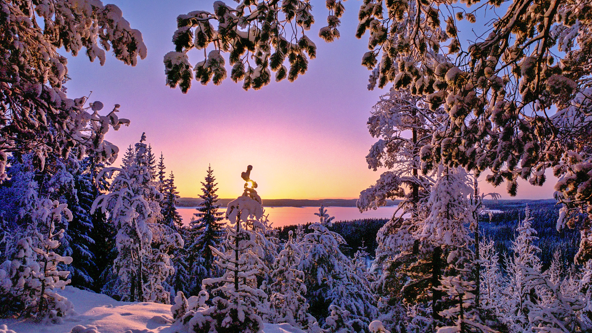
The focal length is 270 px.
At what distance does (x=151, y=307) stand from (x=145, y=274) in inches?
390

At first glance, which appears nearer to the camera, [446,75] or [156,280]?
[446,75]

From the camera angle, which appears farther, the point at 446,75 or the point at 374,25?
the point at 374,25

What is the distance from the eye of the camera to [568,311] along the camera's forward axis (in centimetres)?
741

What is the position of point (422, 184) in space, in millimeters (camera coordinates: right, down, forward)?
(4443, 649, 9490)

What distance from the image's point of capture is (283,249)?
12913 mm

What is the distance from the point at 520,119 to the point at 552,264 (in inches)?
1489

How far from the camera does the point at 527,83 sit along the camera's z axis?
7.70 ft

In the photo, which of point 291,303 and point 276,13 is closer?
point 276,13

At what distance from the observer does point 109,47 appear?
133 inches

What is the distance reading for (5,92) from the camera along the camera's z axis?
3657 millimetres

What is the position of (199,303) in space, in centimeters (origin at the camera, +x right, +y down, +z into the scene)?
(-218, 309, 586)

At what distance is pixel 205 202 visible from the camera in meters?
20.6

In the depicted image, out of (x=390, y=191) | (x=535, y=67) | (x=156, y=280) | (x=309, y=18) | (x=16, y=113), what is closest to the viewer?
(x=535, y=67)

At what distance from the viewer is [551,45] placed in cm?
291

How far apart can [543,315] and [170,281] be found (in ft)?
69.6

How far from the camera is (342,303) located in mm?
12047

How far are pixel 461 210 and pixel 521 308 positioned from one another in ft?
48.7

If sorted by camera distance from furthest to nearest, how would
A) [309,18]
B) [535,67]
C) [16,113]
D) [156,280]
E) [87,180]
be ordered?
[87,180] → [156,280] → [16,113] → [309,18] → [535,67]

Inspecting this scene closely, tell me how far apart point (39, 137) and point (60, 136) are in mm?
413

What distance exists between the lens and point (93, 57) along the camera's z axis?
11.3 ft

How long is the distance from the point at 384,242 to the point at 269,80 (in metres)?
8.86

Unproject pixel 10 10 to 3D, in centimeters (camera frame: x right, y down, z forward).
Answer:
(-367, -199, 331)
